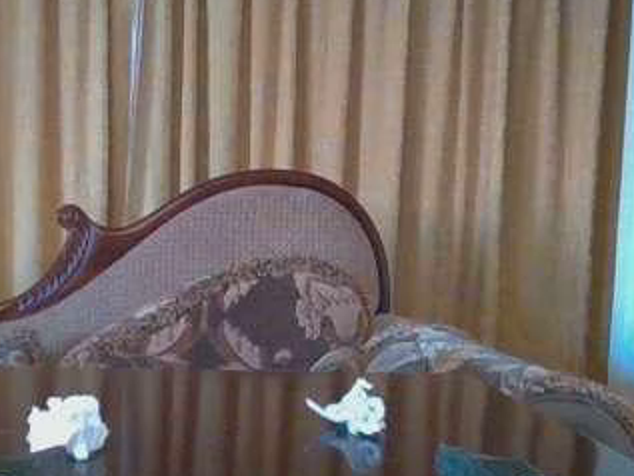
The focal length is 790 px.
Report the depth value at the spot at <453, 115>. The camera is 2644 millimetres from the spot at <453, 115>.
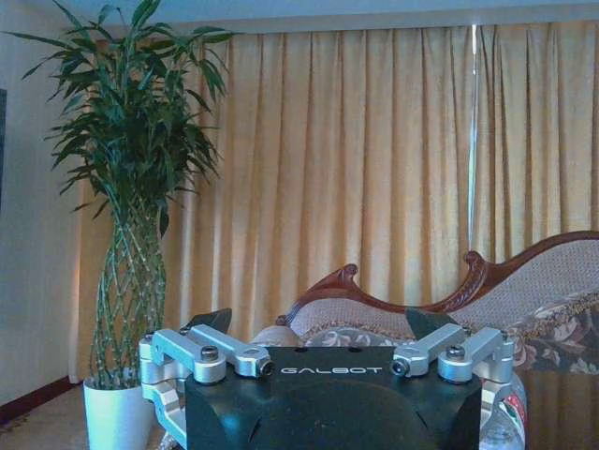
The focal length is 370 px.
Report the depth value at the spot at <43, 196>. The camera is 2133 millimetres from the spot at <43, 196>.
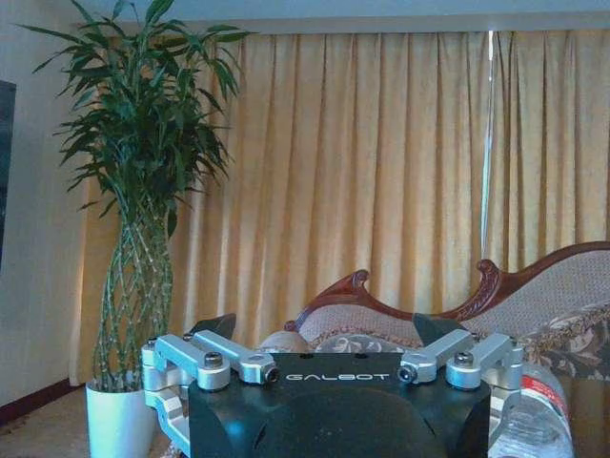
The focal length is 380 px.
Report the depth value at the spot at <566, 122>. The camera is 2154 millimetres from the spot at <566, 122>.
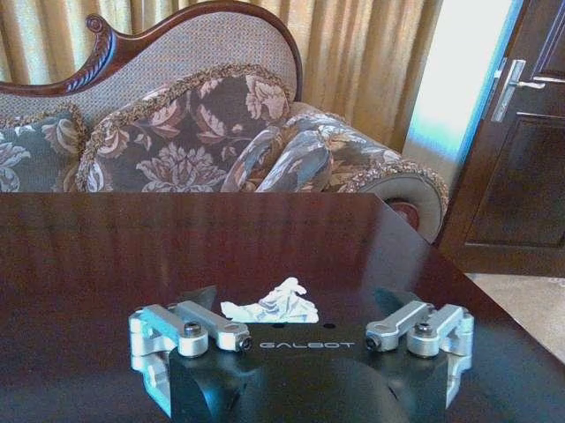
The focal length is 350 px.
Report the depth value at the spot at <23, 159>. The camera is 1109 millimetres from the spot at <23, 159>.
